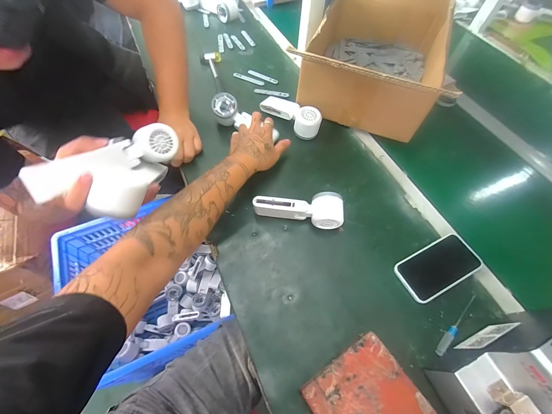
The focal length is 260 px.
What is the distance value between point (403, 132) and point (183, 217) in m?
0.505

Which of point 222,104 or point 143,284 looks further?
point 222,104

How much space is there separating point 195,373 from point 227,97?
0.575 meters

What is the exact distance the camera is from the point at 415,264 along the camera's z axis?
45.6cm

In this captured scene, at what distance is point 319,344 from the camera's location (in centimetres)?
39.4

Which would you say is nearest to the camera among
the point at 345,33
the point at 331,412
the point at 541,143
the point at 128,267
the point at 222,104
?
the point at 128,267

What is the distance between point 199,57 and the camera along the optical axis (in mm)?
733

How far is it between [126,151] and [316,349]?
40.9 centimetres

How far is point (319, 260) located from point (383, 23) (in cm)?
68.4

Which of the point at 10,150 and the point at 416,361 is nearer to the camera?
the point at 416,361

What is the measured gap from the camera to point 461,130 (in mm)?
726

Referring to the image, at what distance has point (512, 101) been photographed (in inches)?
36.11

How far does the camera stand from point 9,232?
0.855m

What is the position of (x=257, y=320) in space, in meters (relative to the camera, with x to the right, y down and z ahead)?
(-0.029, 0.181, 0.408)

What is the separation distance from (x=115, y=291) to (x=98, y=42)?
0.796m

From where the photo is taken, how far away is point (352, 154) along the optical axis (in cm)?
57.2

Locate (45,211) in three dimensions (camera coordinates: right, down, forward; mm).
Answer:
(-420, 8, 467)

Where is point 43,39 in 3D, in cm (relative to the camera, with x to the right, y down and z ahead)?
(-45.5, -32.9, 50.2)

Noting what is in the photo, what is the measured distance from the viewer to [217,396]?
1.600 feet

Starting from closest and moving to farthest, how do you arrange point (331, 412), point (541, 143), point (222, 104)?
point (331, 412)
point (222, 104)
point (541, 143)

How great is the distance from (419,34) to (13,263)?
4.545ft

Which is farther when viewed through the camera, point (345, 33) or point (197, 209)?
point (345, 33)

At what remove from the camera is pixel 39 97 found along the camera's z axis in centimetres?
56.8
